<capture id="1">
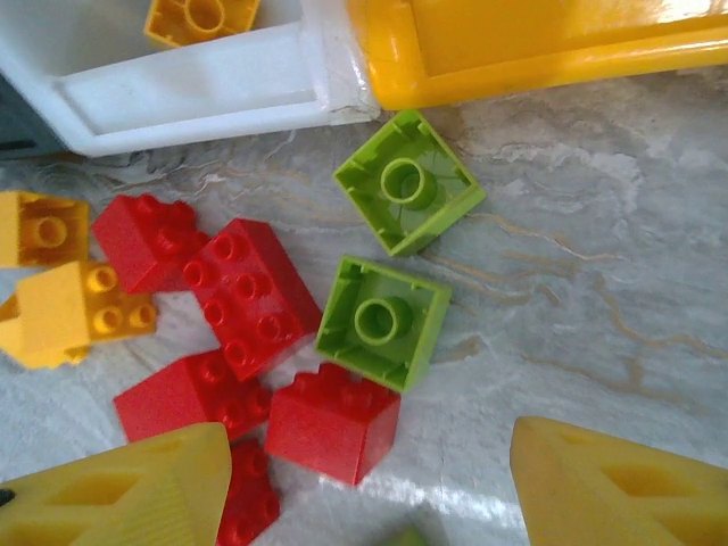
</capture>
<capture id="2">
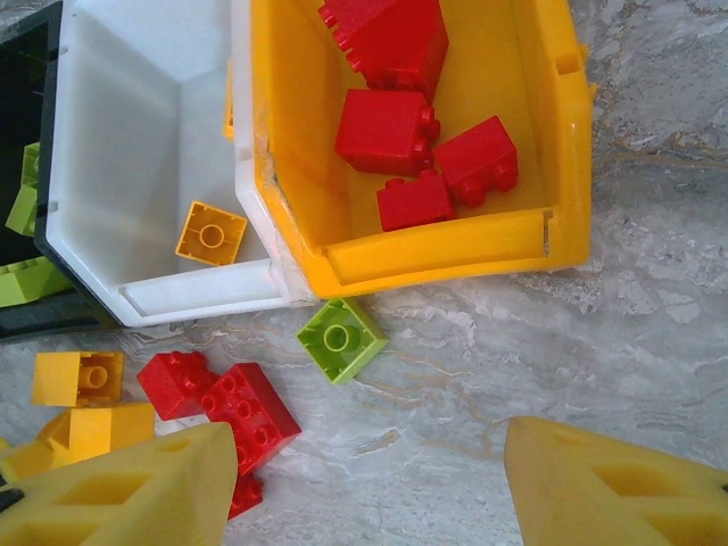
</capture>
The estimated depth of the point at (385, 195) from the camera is 203 millimeters.
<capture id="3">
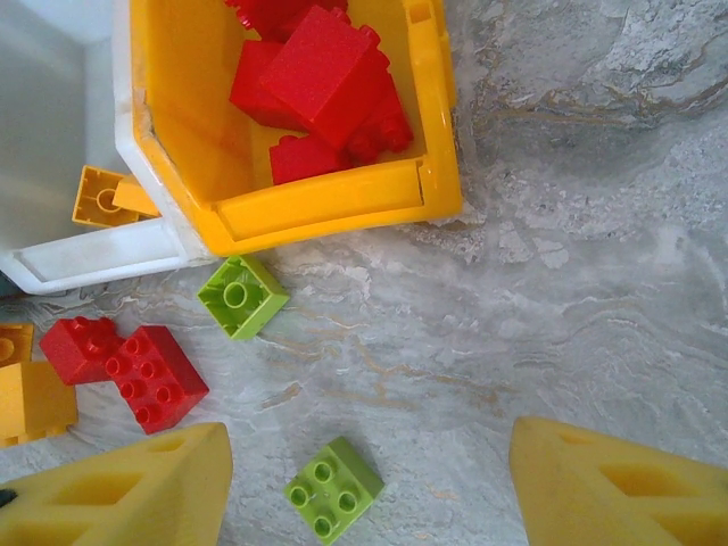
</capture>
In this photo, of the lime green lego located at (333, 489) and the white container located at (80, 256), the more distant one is the white container.
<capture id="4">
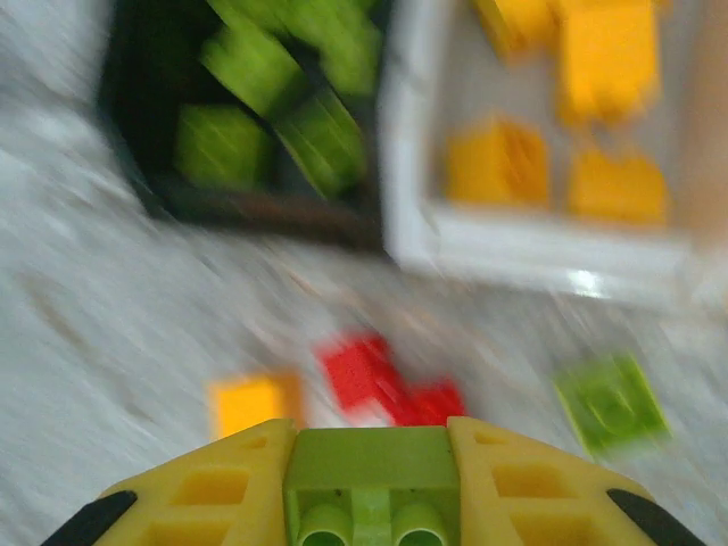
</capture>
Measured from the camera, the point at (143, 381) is 242 millimeters away.
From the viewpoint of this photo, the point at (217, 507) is 59 millimeters away.
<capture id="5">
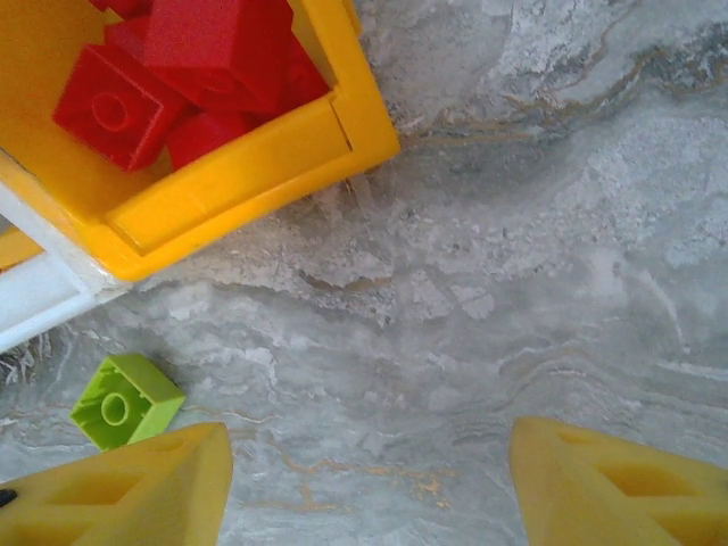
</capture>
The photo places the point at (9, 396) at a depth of 222 millimeters.
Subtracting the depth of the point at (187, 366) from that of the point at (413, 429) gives -28 millimeters.
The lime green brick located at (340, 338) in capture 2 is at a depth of 223 millimeters.
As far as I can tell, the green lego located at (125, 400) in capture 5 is 178 millimeters from the camera.
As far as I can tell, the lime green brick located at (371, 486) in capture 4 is 71 millimeters from the camera.
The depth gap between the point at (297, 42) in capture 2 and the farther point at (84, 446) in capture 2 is 41 millimeters.
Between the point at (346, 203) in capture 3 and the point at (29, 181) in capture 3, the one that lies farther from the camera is the point at (29, 181) in capture 3.
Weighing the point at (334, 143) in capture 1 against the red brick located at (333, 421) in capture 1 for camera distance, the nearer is the red brick located at (333, 421) in capture 1.
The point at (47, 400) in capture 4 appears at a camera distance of 256 millimeters.
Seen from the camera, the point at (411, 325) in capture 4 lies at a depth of 211 millimeters.
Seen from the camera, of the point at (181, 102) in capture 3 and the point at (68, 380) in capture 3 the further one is the point at (68, 380) in capture 3.
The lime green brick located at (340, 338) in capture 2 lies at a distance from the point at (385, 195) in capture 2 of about 74 millimeters.
